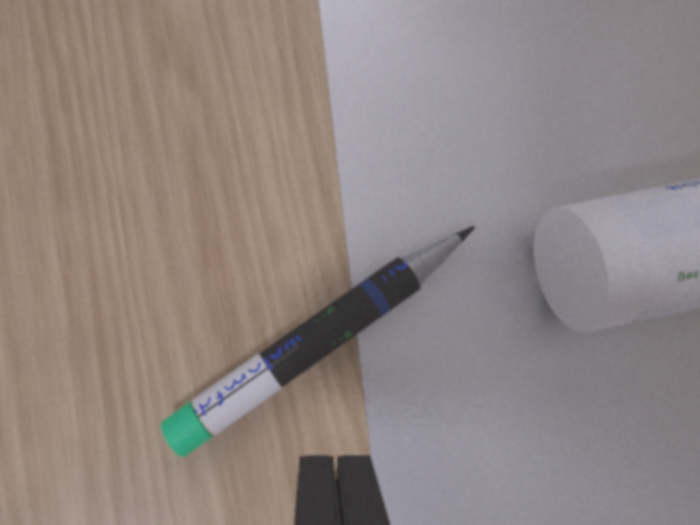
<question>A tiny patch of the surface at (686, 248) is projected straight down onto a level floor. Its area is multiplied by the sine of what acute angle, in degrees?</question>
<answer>About 85°</answer>
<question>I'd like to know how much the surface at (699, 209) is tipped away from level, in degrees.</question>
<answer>About 26°</answer>
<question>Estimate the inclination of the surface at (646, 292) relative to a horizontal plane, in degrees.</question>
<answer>About 35°</answer>
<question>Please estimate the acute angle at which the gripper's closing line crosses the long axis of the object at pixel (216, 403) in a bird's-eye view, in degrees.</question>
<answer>About 35°</answer>
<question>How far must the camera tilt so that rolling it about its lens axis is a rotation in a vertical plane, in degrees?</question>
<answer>About 79°</answer>
